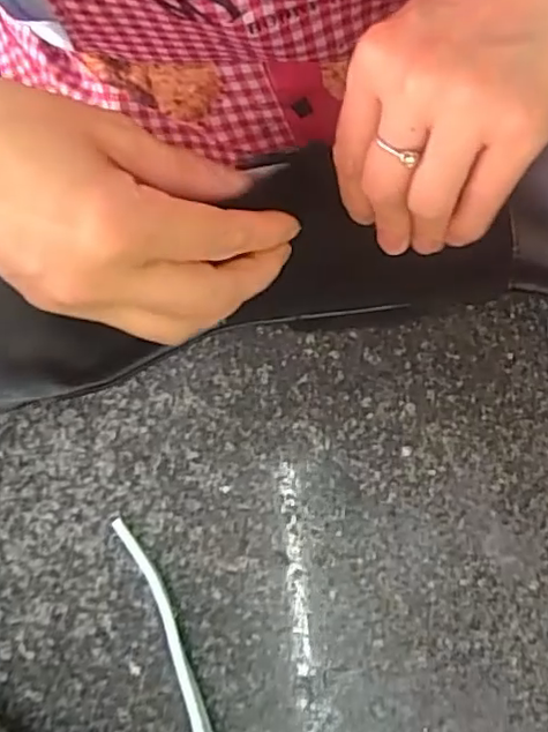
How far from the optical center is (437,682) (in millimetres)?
277

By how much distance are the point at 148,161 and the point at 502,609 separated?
0.216 m

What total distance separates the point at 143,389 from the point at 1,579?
0.291ft

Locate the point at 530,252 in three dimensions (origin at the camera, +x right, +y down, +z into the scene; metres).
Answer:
(0.100, -0.045, 0.255)

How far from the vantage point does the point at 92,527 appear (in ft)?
0.981

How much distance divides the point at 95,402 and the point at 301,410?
0.281 ft

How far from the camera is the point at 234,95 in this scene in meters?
0.345

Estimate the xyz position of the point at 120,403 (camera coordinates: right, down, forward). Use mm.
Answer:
(-61, 12, 302)

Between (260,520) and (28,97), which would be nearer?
(28,97)

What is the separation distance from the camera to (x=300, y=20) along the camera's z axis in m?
0.272

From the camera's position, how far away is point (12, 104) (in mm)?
226

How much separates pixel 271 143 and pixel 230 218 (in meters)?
0.132

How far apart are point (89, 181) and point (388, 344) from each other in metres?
0.135

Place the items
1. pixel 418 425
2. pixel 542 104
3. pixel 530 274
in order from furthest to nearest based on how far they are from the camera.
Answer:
1. pixel 418 425
2. pixel 530 274
3. pixel 542 104

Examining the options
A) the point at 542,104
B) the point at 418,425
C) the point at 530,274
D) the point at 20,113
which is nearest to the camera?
the point at 542,104

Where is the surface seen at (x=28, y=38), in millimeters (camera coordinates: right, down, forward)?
(-135, -184, 381)

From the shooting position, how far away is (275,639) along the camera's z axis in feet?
0.939

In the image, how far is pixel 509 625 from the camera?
0.275 meters

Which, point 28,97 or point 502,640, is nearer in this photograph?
point 28,97

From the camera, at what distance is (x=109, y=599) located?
296 millimetres

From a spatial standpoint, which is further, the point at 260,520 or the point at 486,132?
the point at 260,520

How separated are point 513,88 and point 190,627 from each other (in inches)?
9.08

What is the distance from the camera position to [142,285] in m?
0.242
